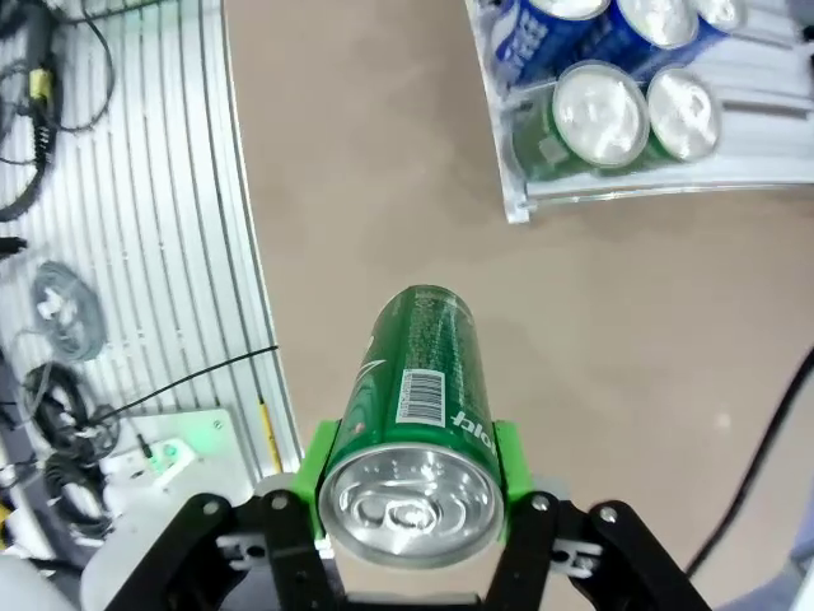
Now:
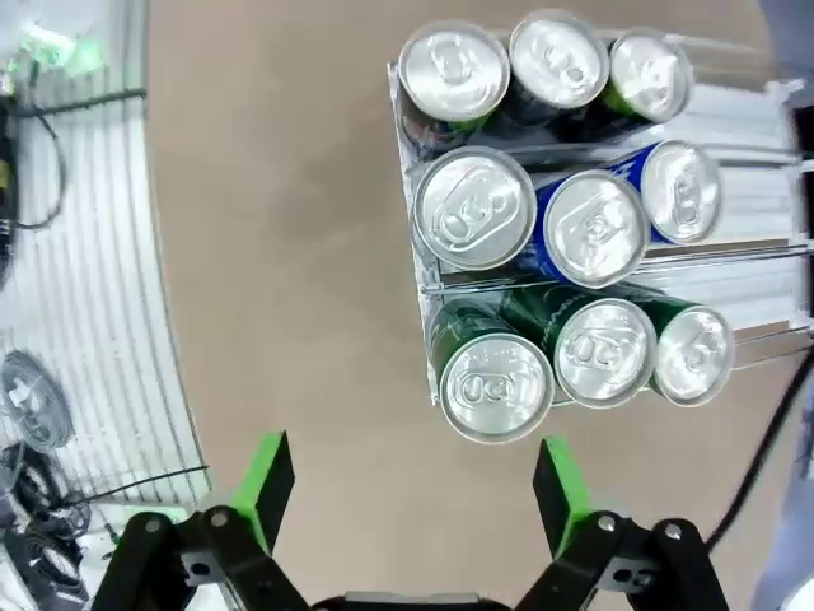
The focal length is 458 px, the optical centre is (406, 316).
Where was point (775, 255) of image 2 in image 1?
[797, 121]
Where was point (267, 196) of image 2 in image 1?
[346, 41]
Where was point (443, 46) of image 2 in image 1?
out of view
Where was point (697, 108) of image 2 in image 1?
out of view
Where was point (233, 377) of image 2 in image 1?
[305, 212]
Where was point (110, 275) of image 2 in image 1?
[158, 166]
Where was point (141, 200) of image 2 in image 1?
[196, 90]
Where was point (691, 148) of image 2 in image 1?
out of view
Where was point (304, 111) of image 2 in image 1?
out of view
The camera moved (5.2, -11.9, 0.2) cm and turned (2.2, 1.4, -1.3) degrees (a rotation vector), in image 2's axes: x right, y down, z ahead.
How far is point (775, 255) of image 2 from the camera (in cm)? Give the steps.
In image 1: (797, 121)
Lens distortion: too large to triangulate
Estimated depth ~ 31.9 cm
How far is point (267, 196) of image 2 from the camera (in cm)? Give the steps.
In image 1: (346, 41)
Lens distortion: too large to triangulate
Estimated depth ~ 32.4 cm
